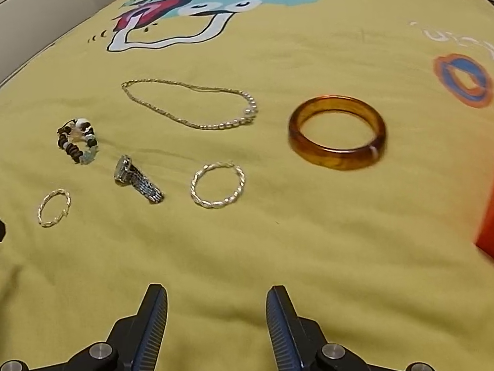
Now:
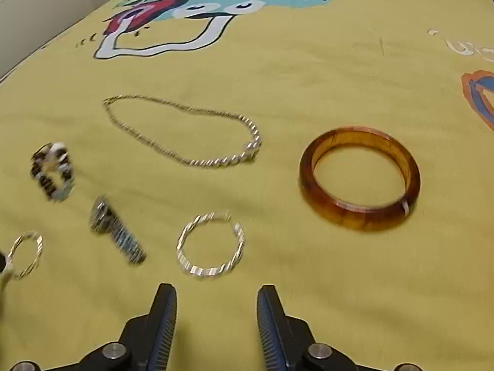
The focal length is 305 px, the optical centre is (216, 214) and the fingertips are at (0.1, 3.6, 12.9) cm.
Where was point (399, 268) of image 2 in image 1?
[369, 195]
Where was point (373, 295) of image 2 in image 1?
[348, 213]
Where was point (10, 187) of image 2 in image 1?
[34, 159]
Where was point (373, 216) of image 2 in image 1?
[346, 157]
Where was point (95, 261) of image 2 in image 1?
[119, 204]
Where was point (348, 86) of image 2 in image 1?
[330, 67]
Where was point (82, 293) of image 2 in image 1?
[109, 230]
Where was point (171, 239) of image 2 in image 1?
[185, 182]
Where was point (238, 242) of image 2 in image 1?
[240, 181]
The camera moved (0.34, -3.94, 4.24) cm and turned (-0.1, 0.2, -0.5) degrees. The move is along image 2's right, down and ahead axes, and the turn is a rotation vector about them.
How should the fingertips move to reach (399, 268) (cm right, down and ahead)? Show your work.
Match in image 1: (369, 195)
Lens distortion: too large to triangulate
Depth by eye ≈ 13.5 cm
Right of the camera ≈ 9.4 cm
Down from the camera ≈ 2.8 cm
Offset = (right, down, depth) − fingertips = (9.4, 2.8, 13.5) − (0.1, 3.6, 12.9) = (9.3, -0.8, 0.6) cm
Between the fingers? no
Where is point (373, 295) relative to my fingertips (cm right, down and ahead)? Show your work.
Match in image 1: (348, 213)
Lens distortion: too large to triangulate
Depth by eye ≈ 13.2 cm
Right of the camera ≈ 7.7 cm
Down from the camera ≈ 4.0 cm
Offset = (right, down, depth) − fingertips = (7.7, 4.0, 13.2) − (0.1, 3.6, 12.9) = (7.6, 0.4, 0.3) cm
Between the fingers? no
